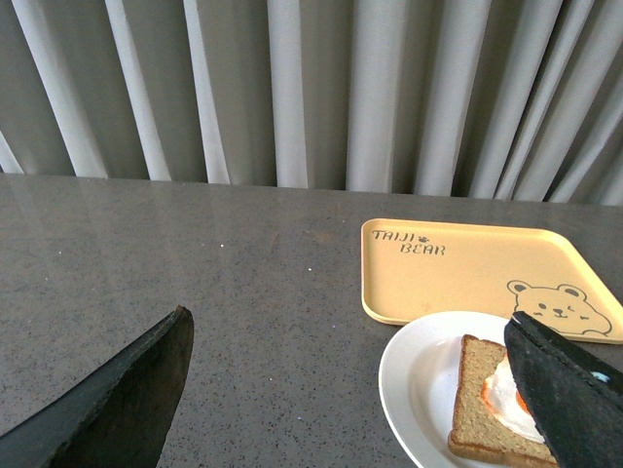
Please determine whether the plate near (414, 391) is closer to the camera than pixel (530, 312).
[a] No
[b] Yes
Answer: [b]
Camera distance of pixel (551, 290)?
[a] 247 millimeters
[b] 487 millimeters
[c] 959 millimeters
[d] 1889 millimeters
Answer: [b]
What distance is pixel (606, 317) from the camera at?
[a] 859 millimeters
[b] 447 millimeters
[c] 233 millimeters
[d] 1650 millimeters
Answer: [b]
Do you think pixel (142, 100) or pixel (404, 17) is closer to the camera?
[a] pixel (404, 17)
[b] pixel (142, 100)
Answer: [a]
